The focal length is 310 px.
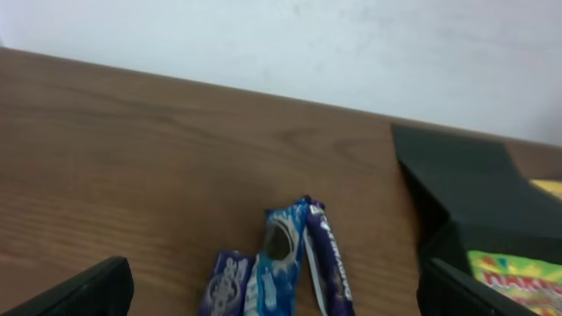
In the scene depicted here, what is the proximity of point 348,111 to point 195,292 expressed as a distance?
38.2 centimetres

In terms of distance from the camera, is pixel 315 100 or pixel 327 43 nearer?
pixel 327 43

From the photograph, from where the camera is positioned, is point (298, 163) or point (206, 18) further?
point (206, 18)

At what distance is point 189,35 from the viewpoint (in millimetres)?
524

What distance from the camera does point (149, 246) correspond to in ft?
1.096

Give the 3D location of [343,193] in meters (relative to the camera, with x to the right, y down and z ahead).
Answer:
(0.084, 0.048, 0.423)

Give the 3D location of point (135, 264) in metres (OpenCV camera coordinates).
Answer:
(-0.151, 0.111, 0.318)

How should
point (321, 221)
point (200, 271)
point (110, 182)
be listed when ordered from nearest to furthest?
point (200, 271)
point (321, 221)
point (110, 182)

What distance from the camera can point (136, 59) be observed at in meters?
0.561

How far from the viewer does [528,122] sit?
1.893 ft

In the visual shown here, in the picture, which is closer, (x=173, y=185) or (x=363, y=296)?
(x=363, y=296)

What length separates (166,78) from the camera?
0.542 meters

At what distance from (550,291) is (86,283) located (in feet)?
1.469

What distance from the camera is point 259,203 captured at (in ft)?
1.286

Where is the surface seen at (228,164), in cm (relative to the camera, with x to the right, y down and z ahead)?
(-7.2, 0.9, 43.0)

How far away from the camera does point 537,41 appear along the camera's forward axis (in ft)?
1.589

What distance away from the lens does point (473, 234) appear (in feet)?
1.083

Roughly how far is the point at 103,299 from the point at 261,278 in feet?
0.749

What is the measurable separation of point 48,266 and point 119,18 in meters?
0.403

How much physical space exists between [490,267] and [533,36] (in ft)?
1.189

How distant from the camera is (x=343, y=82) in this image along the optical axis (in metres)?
0.557

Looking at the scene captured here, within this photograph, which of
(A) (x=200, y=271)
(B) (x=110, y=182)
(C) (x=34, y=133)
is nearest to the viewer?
(A) (x=200, y=271)

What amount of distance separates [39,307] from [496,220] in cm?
38.4
